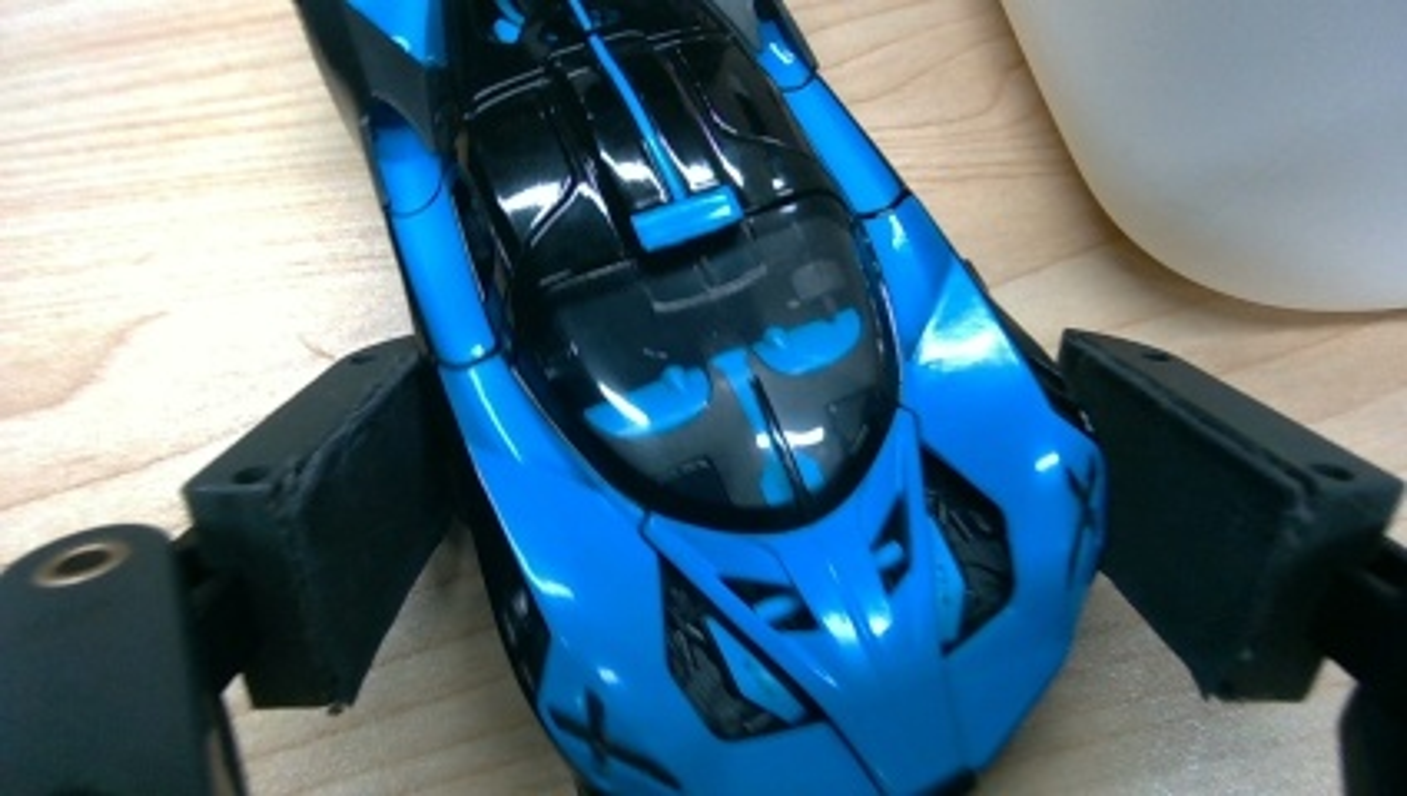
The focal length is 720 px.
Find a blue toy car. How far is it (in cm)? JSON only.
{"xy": [788, 465], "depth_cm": 7.0}
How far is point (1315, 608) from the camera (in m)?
0.062
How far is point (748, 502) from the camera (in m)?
0.069
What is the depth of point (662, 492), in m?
0.069
